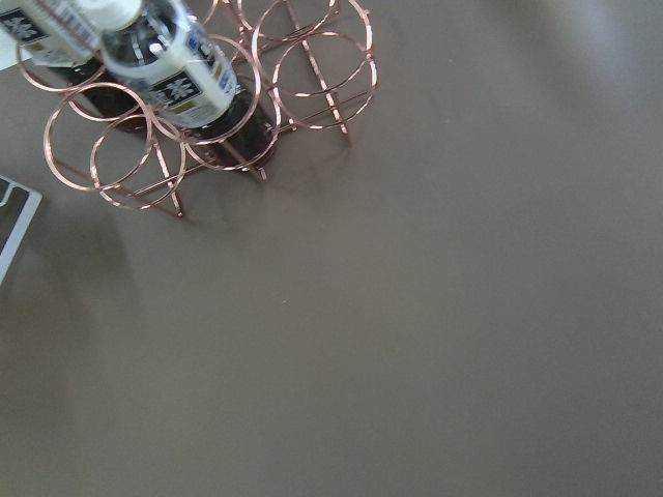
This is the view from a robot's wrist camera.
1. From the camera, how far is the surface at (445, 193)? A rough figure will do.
About 42 cm from the camera.
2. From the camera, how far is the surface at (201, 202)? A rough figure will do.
About 44 cm from the camera.
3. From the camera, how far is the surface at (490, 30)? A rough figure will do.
About 44 cm from the camera.
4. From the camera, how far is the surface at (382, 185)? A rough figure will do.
About 43 cm from the camera.
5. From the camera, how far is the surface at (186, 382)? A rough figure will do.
About 42 cm from the camera.
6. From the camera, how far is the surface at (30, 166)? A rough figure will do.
About 47 cm from the camera.
